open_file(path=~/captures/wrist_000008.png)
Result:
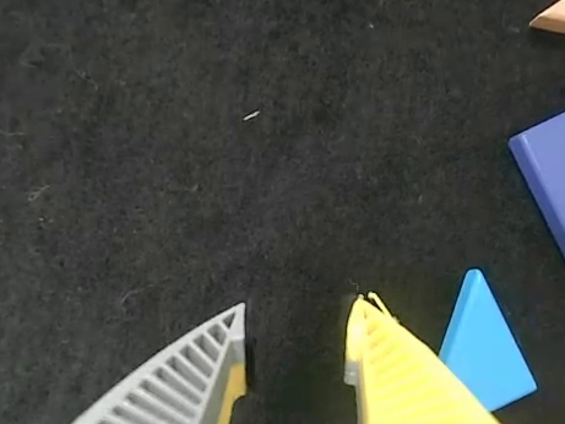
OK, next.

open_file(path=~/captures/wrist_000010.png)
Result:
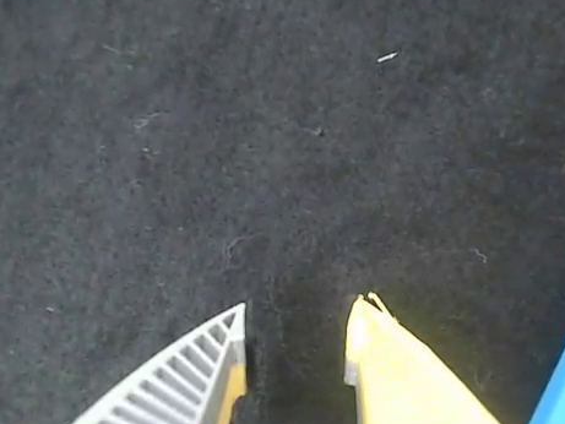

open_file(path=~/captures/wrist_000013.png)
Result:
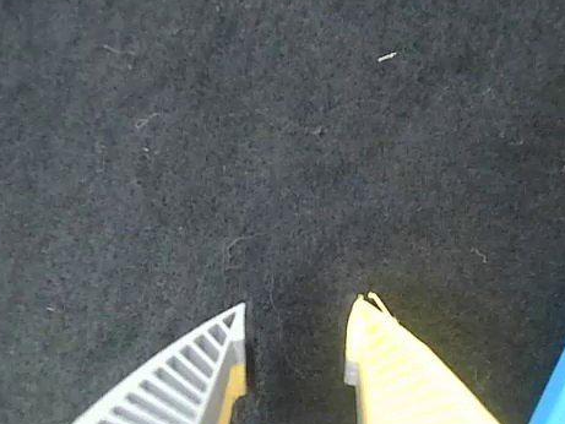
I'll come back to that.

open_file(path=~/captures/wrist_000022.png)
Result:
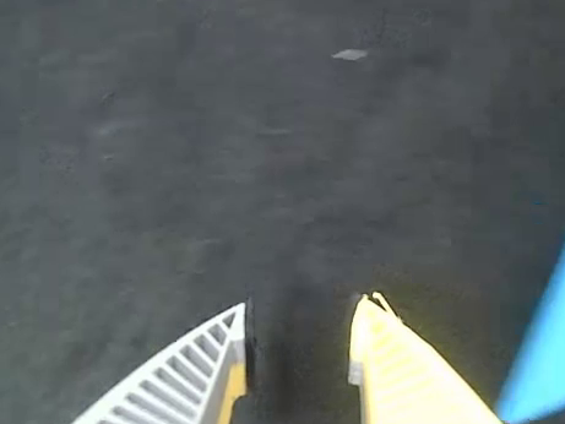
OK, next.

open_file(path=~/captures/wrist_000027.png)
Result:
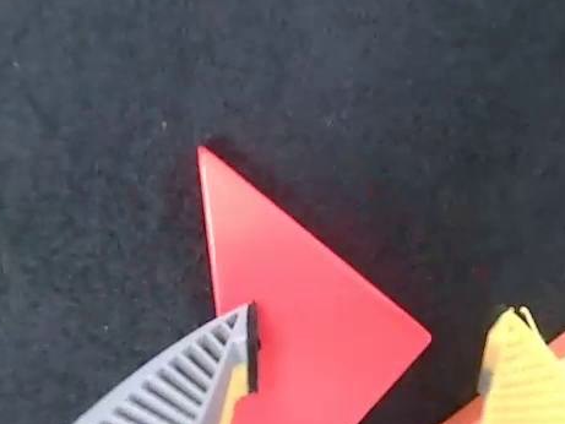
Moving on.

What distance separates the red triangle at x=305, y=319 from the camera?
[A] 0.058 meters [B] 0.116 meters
B
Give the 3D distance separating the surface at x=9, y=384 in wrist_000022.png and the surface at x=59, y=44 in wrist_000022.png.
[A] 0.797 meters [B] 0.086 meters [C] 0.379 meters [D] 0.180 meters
B
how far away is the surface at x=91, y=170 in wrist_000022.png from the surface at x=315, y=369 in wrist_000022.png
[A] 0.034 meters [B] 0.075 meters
B
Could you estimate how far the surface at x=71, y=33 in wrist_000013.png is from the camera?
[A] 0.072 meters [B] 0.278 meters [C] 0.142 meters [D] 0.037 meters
C
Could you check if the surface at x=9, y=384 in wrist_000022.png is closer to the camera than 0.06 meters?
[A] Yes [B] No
B
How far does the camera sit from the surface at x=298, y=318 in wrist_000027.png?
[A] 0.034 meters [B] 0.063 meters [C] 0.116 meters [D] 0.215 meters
C
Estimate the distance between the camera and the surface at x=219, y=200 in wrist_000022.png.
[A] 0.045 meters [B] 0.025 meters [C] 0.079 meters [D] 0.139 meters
D
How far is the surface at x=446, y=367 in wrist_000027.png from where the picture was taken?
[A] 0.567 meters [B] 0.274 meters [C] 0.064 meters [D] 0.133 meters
D
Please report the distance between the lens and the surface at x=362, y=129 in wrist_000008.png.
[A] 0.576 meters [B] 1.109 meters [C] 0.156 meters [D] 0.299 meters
C
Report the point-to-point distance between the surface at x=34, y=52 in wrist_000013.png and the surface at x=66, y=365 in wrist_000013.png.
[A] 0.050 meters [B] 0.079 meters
B
